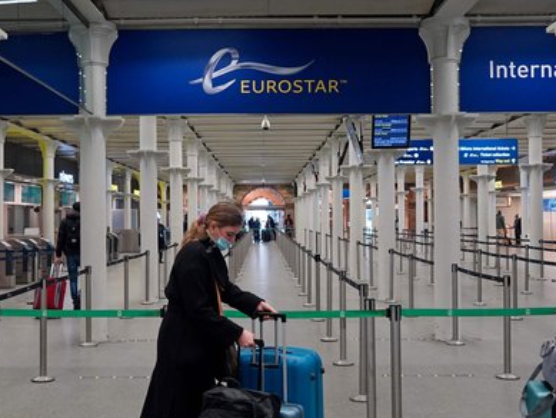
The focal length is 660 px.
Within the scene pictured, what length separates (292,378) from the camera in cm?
390

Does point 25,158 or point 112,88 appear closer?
point 112,88

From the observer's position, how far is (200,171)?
90.0ft

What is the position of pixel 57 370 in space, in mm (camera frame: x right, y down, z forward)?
(-2428, 1786, 7470)

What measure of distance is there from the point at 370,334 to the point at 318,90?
4698mm

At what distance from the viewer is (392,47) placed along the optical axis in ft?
29.6

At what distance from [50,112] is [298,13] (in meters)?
3.47

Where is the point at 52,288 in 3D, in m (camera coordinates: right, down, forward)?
(-3.73, 1.33, 11.26)

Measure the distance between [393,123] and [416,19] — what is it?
3.61 metres

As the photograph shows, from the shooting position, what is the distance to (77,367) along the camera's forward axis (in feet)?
25.0

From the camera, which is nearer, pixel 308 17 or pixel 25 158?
pixel 308 17

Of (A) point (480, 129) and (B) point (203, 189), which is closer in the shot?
(A) point (480, 129)

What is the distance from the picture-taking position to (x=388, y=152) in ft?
43.7

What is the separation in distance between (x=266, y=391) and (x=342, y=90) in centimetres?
570

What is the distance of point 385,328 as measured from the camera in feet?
32.6

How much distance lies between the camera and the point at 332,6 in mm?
8882

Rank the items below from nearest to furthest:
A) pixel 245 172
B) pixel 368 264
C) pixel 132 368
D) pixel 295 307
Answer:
pixel 132 368
pixel 295 307
pixel 368 264
pixel 245 172

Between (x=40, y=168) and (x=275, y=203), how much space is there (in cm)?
3540

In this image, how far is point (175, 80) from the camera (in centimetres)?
899

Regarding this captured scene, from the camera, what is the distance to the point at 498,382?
21.3 ft

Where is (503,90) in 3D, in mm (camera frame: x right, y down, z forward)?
(3049, -1591, 8846)

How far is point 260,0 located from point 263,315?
5.82 meters

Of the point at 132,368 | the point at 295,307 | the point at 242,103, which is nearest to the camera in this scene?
the point at 132,368
